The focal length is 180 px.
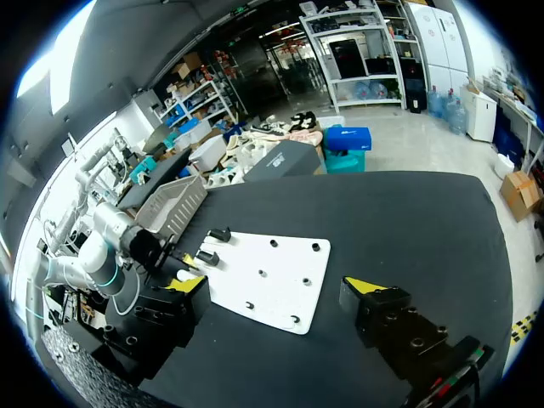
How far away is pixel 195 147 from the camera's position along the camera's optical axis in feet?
7.95

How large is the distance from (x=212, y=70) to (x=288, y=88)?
70.39 inches

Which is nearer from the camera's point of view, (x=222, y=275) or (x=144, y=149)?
(x=222, y=275)

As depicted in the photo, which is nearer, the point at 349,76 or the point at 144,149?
the point at 349,76

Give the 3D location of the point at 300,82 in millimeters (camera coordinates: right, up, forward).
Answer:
(547, 2899, 3179)

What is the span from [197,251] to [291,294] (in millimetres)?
283

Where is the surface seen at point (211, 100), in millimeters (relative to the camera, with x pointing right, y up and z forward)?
(-1393, 2441, 3136)

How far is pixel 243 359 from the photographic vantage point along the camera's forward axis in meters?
0.21

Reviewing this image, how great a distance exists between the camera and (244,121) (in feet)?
11.26

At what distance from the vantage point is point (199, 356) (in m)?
0.23

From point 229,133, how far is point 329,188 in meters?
3.26

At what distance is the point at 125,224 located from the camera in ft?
0.91

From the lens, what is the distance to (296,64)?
2826 mm

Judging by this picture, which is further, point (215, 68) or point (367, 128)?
point (215, 68)

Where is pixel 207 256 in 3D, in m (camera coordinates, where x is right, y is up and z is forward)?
(-0.141, -0.089, 0.348)

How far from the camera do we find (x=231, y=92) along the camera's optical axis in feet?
9.72

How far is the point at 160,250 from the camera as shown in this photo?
326mm

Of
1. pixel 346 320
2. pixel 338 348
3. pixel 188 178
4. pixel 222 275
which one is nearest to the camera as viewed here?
pixel 338 348

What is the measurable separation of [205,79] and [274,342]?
3.91 meters

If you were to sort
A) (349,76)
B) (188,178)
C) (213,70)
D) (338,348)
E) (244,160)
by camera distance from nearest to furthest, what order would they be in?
(338,348)
(188,178)
(244,160)
(349,76)
(213,70)

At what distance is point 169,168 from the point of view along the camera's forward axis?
1289 millimetres

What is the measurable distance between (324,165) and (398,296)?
107.2 centimetres

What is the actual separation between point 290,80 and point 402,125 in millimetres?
2716
